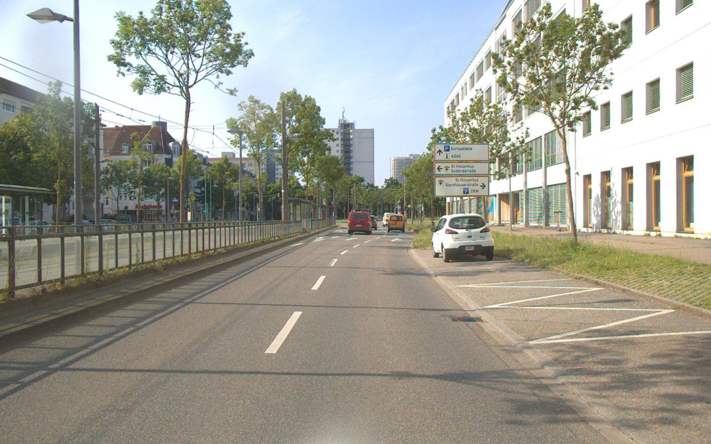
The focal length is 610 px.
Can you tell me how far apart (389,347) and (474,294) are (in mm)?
5348

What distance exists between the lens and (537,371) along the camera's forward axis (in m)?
6.25

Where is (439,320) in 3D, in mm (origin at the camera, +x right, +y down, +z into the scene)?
(1294, 1445, 9361)

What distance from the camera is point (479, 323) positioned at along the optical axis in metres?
9.12

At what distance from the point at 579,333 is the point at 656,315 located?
70.1 inches

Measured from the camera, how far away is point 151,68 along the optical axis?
56.7ft

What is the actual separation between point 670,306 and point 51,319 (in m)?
9.07

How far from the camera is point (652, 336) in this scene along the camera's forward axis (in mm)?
7412

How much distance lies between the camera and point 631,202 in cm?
3034

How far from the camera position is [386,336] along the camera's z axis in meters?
7.96

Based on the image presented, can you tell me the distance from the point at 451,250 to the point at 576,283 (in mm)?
7321

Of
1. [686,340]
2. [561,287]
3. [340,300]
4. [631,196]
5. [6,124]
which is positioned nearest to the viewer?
[686,340]

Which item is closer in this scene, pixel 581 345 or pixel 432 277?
pixel 581 345

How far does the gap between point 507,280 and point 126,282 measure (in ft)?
27.1

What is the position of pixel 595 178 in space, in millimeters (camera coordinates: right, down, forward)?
(13289, -2275, 33632)

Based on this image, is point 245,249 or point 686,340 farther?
point 245,249

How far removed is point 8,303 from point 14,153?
64458mm

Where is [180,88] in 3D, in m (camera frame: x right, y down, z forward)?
(-5.22, -3.80, 18.20)

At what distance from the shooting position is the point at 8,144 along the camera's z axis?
63.2m

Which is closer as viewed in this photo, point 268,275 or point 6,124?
point 268,275

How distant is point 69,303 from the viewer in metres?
9.30

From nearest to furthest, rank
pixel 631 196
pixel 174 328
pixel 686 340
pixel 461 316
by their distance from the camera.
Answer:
pixel 686 340
pixel 174 328
pixel 461 316
pixel 631 196

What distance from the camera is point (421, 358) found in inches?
265
